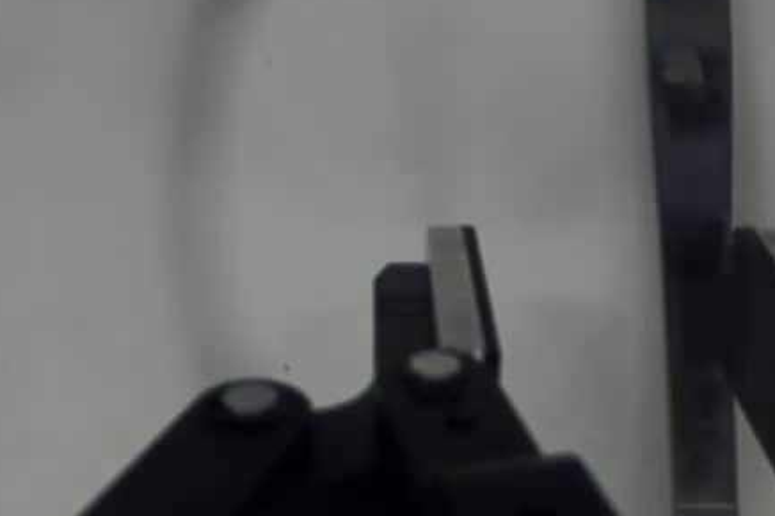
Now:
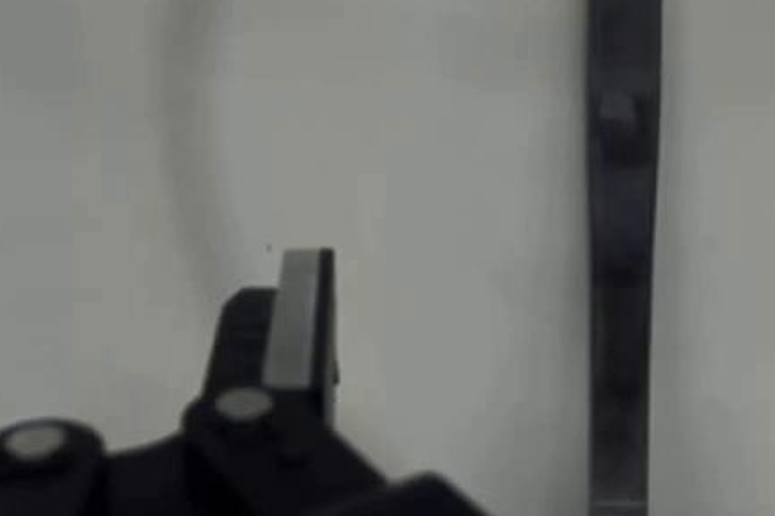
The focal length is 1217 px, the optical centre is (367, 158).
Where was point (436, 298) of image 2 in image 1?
hidden
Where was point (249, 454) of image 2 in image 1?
on the gripper
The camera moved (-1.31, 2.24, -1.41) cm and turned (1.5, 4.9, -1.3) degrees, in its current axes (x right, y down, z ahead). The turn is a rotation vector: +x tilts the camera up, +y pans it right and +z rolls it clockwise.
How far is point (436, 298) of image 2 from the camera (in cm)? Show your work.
Same point in image 1: hidden, so can't triangulate
Depth ~ 20.4 cm
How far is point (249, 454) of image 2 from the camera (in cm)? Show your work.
Same point in image 1: it moves with the camera, so can't triangulate
Depth ~ 11.1 cm
